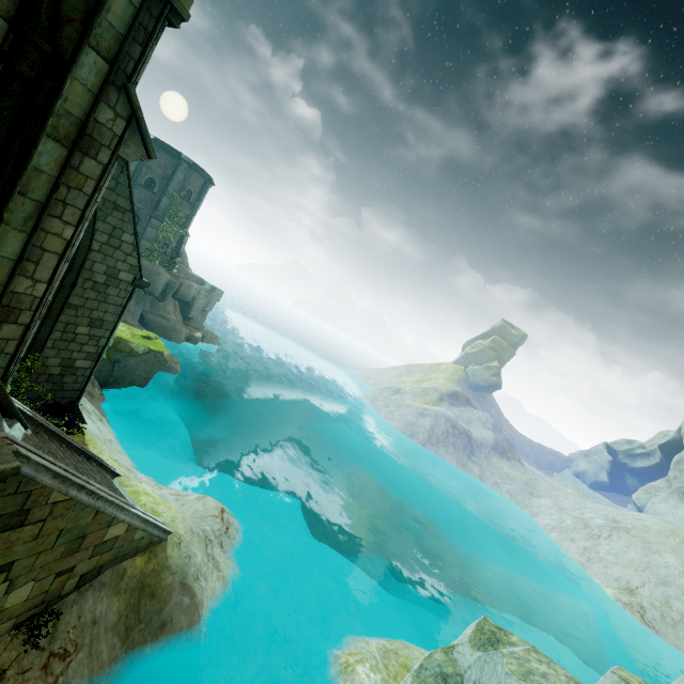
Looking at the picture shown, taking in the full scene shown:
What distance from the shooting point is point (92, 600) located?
292 inches

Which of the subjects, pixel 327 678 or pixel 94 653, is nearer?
pixel 94 653

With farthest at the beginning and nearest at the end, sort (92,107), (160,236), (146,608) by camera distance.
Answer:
(160,236) > (146,608) > (92,107)

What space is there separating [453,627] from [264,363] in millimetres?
62728

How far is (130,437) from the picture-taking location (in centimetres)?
1555

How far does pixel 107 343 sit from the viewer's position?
38.5 ft

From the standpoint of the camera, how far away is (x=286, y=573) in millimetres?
12680

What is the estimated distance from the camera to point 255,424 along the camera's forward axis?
41.4 meters

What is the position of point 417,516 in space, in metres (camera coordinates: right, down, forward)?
(7.26, 16.83, 32.94)

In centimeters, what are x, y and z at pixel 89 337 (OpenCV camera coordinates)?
(-829, -16, 1121)

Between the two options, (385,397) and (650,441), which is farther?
(650,441)

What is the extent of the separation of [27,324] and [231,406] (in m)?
35.8

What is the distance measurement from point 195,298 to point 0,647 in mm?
32804

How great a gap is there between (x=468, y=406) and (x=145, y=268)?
45891mm

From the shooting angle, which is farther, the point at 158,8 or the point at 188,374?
the point at 188,374

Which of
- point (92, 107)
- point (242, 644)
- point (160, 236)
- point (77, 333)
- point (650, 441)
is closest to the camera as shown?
point (92, 107)

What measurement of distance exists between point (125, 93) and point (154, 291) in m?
27.0

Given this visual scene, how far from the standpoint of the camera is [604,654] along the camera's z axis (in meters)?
23.1

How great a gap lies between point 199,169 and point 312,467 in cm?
3076

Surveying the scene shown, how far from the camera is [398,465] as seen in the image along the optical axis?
124 ft

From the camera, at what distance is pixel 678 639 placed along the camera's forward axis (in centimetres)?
2428

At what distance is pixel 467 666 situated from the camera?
7445 millimetres

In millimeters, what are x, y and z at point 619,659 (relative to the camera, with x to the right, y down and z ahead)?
(18449, 21150, 22750)
